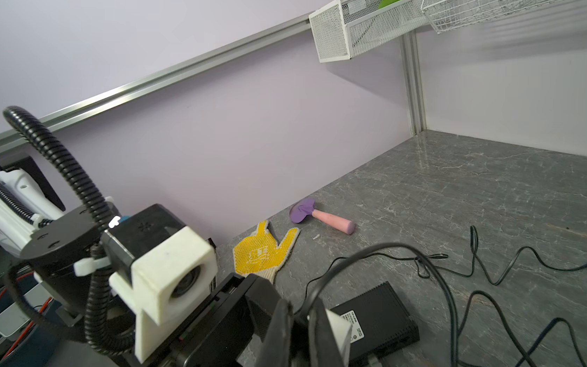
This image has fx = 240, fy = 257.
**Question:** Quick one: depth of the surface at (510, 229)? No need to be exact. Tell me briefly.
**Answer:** It's roughly 36 centimetres from the lens.

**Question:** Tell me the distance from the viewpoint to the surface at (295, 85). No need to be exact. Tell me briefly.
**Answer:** Around 61 centimetres.

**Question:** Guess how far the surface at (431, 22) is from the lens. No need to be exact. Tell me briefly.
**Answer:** Around 44 centimetres.

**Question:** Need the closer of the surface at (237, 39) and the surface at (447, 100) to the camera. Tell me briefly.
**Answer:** The surface at (237, 39), it seems.

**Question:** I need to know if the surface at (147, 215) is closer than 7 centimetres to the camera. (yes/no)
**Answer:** no

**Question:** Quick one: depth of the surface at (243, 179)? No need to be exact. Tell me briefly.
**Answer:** 64 centimetres or so.

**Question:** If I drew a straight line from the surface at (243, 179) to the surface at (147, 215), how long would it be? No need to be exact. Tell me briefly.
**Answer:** About 52 centimetres.

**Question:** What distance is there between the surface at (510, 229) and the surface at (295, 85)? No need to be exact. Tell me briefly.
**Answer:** Somewhere around 52 centimetres.

